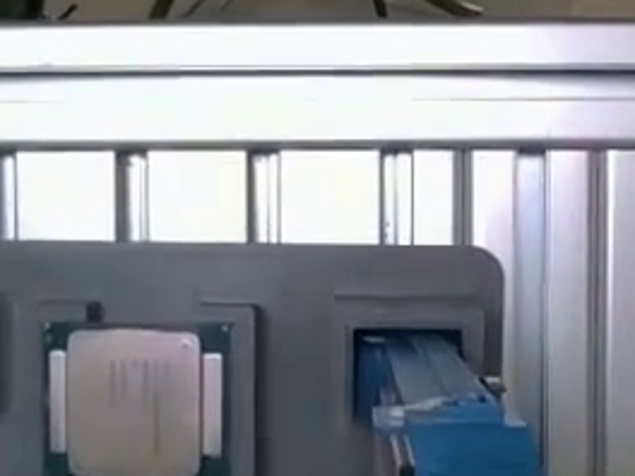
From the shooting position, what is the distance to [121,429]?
26.6cm

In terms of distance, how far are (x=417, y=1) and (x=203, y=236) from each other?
783mm

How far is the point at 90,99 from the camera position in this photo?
0.288 meters

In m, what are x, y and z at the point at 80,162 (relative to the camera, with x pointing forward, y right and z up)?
(0.288, -0.070, 0.022)

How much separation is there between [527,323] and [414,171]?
0.185 ft

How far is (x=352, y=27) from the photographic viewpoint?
284 millimetres

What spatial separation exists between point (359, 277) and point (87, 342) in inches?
3.07

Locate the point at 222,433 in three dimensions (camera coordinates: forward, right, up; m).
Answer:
(0.267, -0.026, -0.055)

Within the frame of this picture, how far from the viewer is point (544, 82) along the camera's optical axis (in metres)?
0.282

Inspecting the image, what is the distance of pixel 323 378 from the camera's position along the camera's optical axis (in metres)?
0.274

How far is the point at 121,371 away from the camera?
0.873 ft

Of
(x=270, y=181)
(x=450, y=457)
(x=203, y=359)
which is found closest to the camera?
(x=450, y=457)

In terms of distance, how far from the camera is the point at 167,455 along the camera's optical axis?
10.48 inches

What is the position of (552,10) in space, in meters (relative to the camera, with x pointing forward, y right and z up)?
(1.080, 0.268, 0.259)

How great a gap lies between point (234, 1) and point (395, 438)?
3.031 feet

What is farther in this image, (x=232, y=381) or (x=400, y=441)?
(x=232, y=381)

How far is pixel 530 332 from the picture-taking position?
0.281m

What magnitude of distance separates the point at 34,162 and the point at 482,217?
13.4 cm

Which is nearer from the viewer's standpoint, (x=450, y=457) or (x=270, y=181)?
(x=450, y=457)

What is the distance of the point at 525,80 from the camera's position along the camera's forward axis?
0.283m

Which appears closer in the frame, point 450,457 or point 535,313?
point 450,457

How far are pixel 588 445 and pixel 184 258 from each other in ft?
0.432

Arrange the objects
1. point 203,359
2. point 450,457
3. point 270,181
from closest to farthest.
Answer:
1. point 450,457
2. point 203,359
3. point 270,181
